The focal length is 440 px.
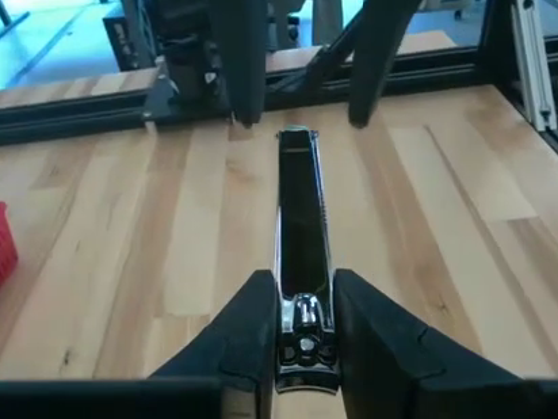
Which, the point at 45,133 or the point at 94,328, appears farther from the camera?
the point at 45,133

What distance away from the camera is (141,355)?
299 millimetres

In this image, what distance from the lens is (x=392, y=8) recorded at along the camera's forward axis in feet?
0.368

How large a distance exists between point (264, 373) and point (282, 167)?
75 millimetres

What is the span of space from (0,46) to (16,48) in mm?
211

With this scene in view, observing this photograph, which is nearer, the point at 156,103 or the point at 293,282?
the point at 293,282

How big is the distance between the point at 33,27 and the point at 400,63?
4327mm

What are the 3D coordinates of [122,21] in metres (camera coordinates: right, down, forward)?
(-0.783, -0.941, 2.174)

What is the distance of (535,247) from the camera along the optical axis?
1.090 feet

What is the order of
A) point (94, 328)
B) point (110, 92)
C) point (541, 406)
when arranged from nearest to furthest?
point (541, 406) < point (94, 328) < point (110, 92)

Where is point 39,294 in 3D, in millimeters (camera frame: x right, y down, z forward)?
(-197, 70, 354)

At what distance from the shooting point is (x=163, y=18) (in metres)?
0.453

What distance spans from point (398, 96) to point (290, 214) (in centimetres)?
45.8

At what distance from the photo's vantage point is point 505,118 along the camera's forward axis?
467 millimetres

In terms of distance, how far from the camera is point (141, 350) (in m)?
0.303

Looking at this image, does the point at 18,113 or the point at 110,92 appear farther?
the point at 110,92

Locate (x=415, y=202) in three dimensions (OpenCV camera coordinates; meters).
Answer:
(0.119, -0.006, 0.386)

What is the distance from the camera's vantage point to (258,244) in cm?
36.9

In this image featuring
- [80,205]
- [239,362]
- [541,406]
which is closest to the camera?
[541,406]

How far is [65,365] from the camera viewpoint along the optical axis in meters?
0.300

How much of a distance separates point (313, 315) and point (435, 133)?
0.413m

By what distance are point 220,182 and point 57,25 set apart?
4191mm

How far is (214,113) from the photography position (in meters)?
0.527
